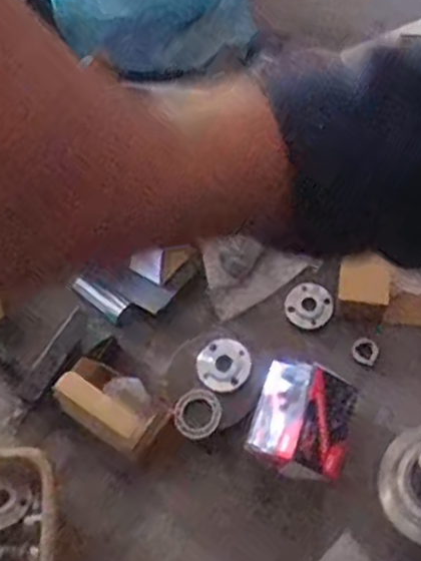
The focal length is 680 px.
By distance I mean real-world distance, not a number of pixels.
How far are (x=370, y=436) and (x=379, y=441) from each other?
0.01 m

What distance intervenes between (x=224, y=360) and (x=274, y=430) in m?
0.10

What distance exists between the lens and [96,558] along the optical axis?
70.3 centimetres

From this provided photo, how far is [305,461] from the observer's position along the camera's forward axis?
66.2cm

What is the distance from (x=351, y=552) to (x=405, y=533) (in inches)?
2.15

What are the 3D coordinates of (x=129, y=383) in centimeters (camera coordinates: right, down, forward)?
(-7.6, 9.7, 71.8)

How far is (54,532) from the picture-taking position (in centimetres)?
70.3

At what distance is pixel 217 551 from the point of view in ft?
2.37

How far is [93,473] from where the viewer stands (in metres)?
0.73

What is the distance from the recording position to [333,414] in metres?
0.69

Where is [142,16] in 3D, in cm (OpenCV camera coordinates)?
(-8.7, -33.5, 84.0)

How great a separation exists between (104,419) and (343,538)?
0.821ft

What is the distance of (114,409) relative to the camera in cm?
66.1

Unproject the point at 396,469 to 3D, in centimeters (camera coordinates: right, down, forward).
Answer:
(18.7, 18.5, 69.8)

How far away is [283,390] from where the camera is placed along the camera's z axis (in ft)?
2.29

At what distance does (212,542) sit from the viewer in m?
0.73
